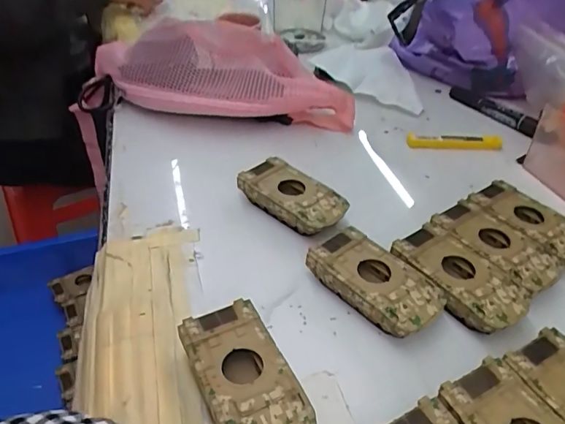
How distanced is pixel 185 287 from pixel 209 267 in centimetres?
2.8

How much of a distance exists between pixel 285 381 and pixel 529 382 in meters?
0.143

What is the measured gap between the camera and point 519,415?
0.265 meters

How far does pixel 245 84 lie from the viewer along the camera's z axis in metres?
0.539

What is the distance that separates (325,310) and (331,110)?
0.904 ft

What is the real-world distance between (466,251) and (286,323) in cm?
15.0

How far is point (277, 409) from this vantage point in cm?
26.1

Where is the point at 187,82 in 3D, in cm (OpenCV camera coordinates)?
(-10.5, -14.3, 52.6)

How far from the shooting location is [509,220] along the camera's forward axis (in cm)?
39.5

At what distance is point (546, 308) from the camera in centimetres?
33.6

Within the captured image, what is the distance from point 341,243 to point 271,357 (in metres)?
0.113

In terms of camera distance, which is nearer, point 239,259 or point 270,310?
point 270,310

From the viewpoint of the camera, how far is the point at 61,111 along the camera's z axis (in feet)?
2.419

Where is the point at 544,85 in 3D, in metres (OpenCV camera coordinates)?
(0.304, -0.147, 0.550)

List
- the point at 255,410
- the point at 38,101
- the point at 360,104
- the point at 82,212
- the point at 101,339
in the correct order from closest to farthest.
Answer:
1. the point at 255,410
2. the point at 101,339
3. the point at 360,104
4. the point at 38,101
5. the point at 82,212

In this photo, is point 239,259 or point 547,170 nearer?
point 239,259

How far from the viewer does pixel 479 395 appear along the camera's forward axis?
27.0 centimetres

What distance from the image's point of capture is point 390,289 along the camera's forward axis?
32.9 cm

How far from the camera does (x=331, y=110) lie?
0.543 meters

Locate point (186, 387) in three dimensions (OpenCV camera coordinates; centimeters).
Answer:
(-6.1, 11.1, 30.1)

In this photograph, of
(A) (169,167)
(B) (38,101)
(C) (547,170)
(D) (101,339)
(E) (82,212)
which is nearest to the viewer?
(D) (101,339)

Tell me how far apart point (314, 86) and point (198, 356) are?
1.125ft

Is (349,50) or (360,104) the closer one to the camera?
(360,104)
